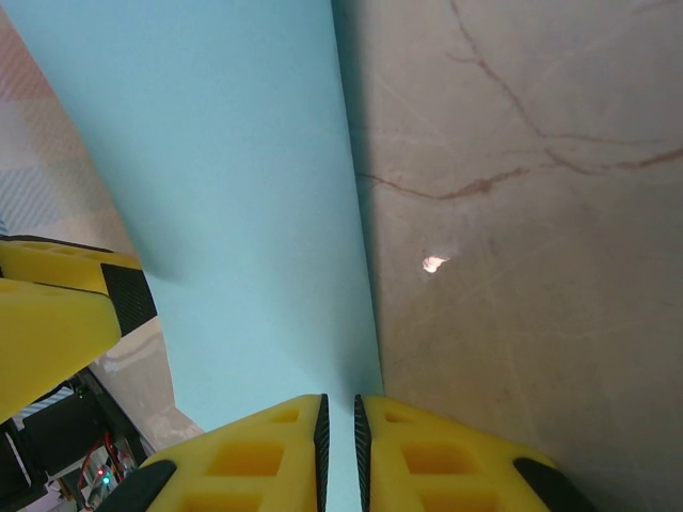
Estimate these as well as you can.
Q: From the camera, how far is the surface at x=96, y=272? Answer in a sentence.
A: The surface at x=96, y=272 is at a depth of 0.153 m.
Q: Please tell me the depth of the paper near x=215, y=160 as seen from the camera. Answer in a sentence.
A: The distance from the camera to the paper near x=215, y=160 is 0.093 m.
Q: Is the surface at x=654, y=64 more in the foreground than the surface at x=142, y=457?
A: yes
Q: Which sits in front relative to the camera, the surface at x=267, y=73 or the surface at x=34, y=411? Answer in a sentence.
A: Of the surface at x=267, y=73 and the surface at x=34, y=411, the shallower in depth is the surface at x=267, y=73.
